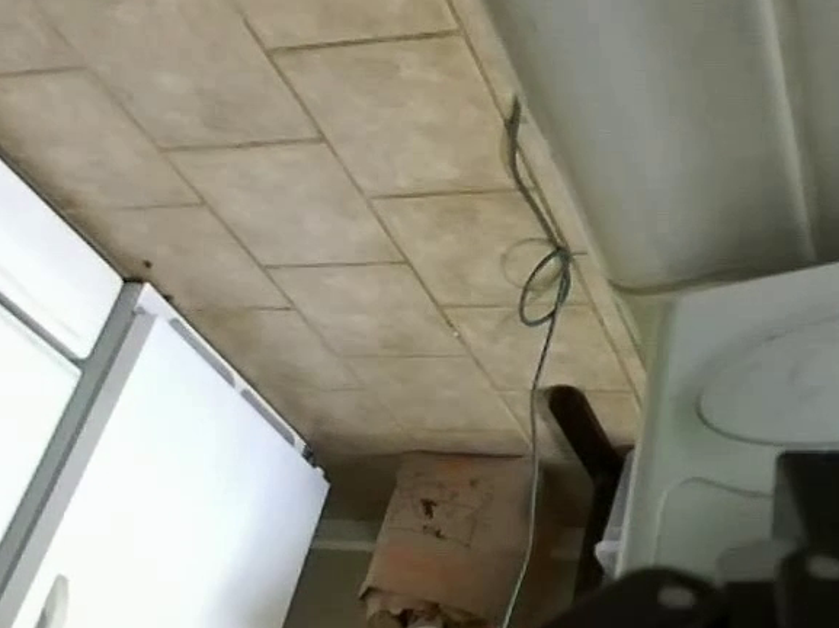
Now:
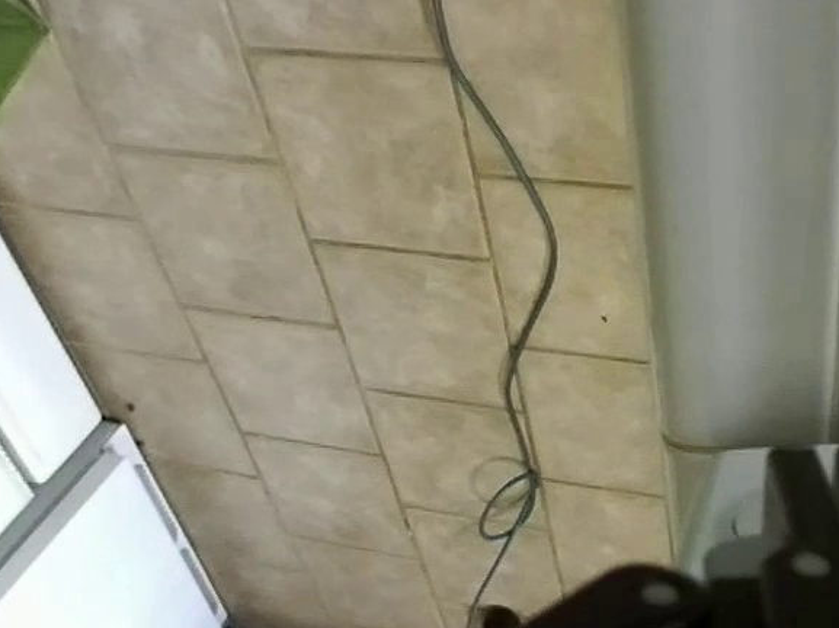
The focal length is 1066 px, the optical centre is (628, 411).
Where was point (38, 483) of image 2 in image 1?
[82, 359]
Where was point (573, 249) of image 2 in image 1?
out of view
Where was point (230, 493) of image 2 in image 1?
[270, 328]
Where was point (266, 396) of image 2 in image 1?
[275, 225]
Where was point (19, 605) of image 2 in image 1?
[102, 477]
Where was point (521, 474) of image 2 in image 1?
[550, 253]
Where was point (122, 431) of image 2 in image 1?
[147, 289]
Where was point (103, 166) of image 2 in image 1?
[31, 16]
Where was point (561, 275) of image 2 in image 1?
hidden
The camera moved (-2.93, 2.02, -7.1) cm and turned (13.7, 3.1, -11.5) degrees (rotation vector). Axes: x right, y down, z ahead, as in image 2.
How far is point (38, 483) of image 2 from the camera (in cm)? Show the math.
Match in image 1: (82, 359)
Lens distortion: small
Corrected for the turn = (82, 359) rotated by (-13.7, -3.1, 11.5) degrees = (1, 498)
Parallax in x = 1 - 38 = -37 px
Pixels from centre = 1 - 628 = -627 px
Depth = (focal length × move right - pixels from centre × move ahead) / parallax = (1066 × (-2.93) - (-627) × (-7.1)) / (-37) = (-3123.38 - 4451.7) / (-37) = -7575.08 / (-37) = 204.7 cm
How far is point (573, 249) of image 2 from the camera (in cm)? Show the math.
Match in image 1: out of view, so can't triangulate
Depth by eye ≈ 153.8 cm
